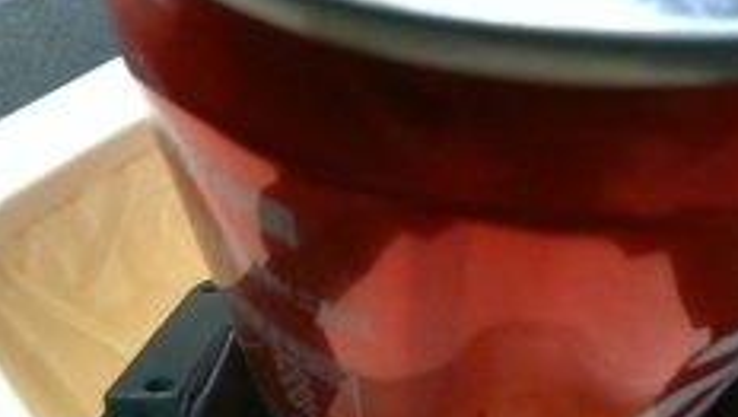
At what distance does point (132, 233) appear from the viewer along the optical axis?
163mm

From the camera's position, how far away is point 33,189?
0.135 metres

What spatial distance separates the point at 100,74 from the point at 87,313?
0.244m

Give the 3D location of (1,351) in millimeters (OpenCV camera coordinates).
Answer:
(-66, 26, 126)

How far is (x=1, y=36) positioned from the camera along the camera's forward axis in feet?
4.595

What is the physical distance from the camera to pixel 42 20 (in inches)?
56.35

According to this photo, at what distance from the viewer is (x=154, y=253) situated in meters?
0.172

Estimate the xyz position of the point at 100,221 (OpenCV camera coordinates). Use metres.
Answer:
(-0.058, 0.003, 0.153)

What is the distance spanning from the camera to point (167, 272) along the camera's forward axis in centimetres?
17.9

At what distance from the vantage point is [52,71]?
134.5cm

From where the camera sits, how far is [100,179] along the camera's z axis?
5.81 inches

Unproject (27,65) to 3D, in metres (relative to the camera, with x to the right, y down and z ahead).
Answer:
(-0.633, -0.263, 1.353)

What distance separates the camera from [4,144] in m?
0.345
